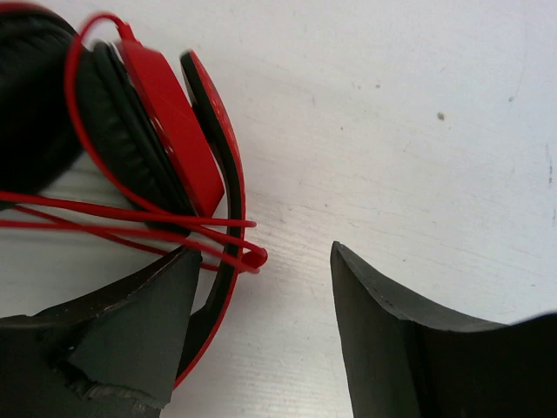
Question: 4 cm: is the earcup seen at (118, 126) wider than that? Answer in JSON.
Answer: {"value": false}

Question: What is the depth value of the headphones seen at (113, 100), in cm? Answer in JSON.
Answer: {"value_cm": 11.7}

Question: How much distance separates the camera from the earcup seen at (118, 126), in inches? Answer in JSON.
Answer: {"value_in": 4.6}

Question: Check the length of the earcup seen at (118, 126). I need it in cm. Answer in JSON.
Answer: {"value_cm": 6.0}

